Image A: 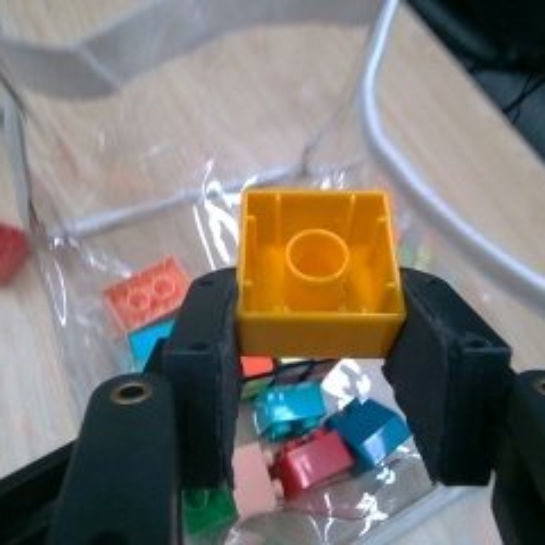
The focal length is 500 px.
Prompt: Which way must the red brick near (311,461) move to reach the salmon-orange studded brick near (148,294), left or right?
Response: left

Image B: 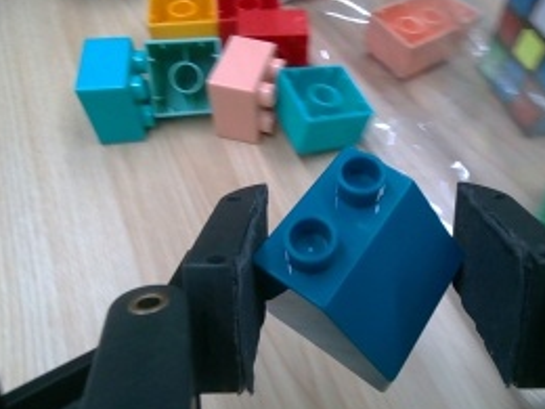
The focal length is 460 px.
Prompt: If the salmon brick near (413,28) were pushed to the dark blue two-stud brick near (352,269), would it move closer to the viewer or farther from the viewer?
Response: closer

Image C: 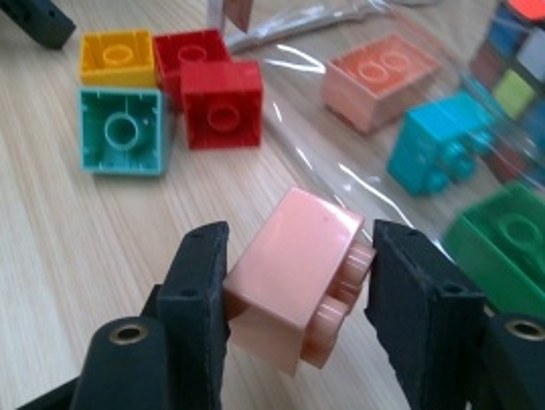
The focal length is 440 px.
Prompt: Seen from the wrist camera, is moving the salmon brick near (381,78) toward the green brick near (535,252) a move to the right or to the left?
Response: right

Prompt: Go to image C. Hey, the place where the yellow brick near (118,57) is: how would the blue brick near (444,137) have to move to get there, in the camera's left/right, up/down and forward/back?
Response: left: 131 mm / up: 45 mm / forward: 43 mm

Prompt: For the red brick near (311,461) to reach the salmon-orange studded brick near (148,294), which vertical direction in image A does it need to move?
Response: up

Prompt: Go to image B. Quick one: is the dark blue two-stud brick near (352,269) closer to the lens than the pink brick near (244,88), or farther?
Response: closer

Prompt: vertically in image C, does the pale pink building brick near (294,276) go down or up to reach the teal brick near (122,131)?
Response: up

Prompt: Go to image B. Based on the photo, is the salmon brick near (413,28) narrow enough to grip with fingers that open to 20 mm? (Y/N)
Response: N

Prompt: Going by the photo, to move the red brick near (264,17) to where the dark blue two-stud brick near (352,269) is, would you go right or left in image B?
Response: right

